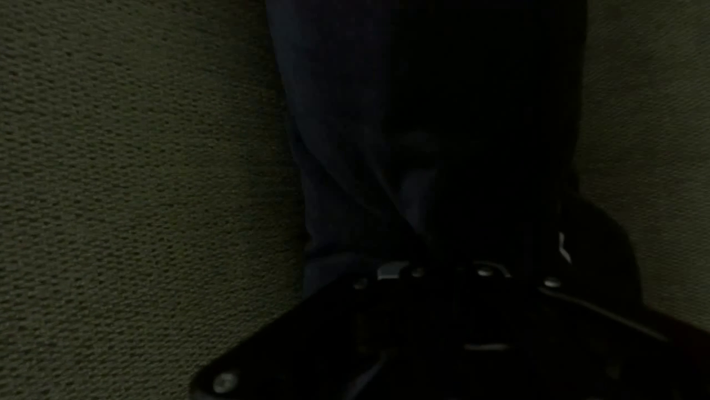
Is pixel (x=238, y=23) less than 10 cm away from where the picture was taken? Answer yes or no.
No

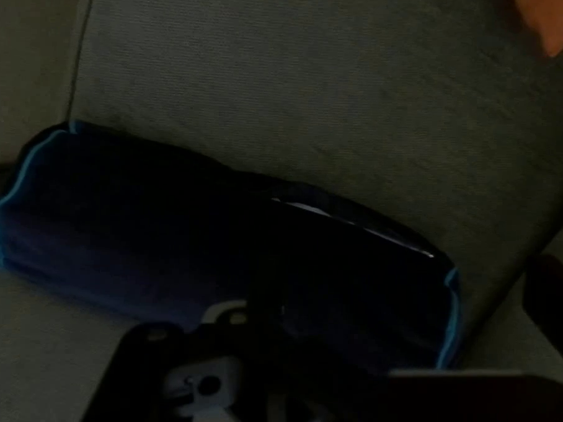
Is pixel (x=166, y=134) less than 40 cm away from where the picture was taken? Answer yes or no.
No

